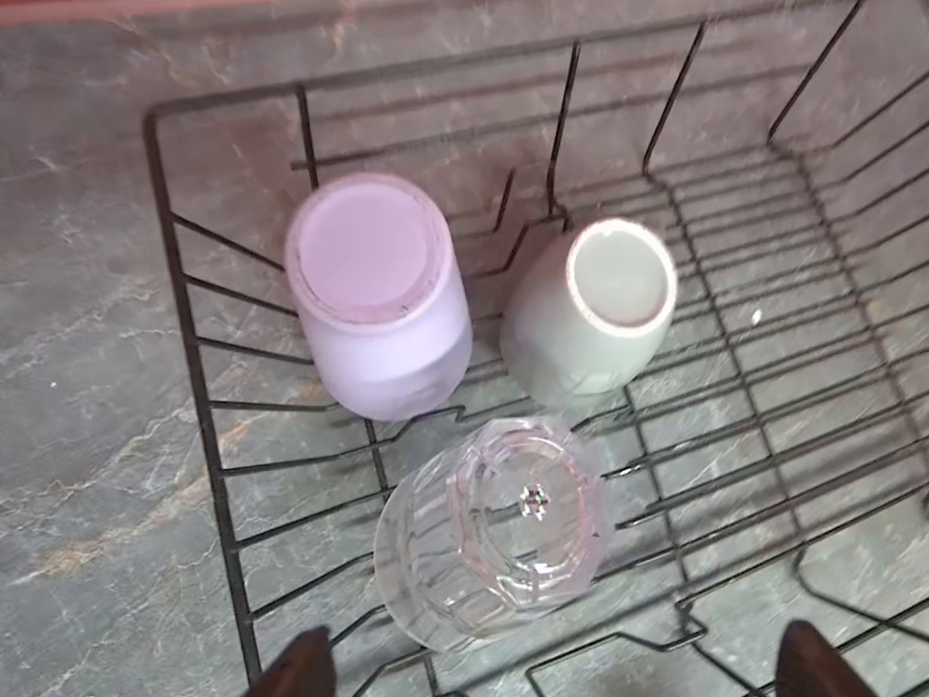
Q1. How far left or right of the fingertips is the lilac tumbler seen at (367, 251) in inches? Digits only. Use signs: + is right.
A1. -2.7

Q2. Which of the rack seen at (879, 460) or the mug seen at (589, 313) is nearest the gripper's fingertips?
A2. mug

Q3. Estimate how far from the lens the lilac tumbler seen at (367, 251) is. Report lengths in inches. Digits only.
A3. 9.1

